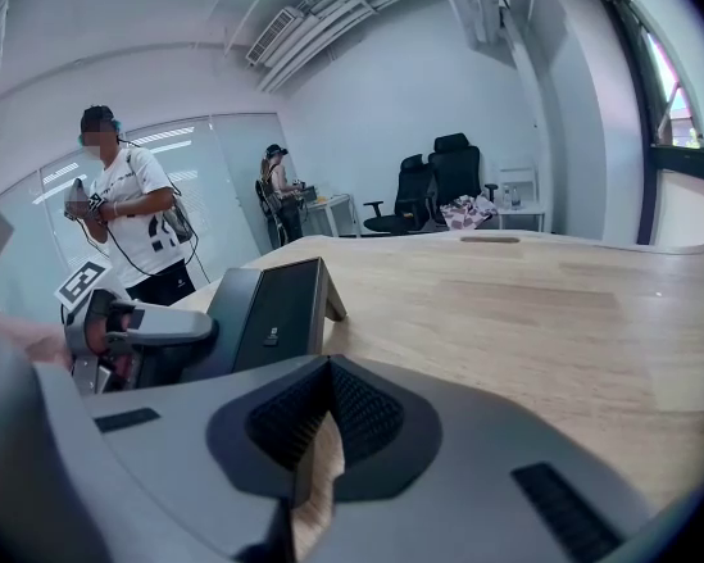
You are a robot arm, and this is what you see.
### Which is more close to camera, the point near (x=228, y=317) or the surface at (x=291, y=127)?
The point near (x=228, y=317).

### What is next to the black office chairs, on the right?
A small white table with bottles on it is next to the chairs.

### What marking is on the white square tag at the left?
A black-and-white blocky code pattern.

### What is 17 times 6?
17 times 6 is 102.

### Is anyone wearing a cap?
Yes, a black cap.

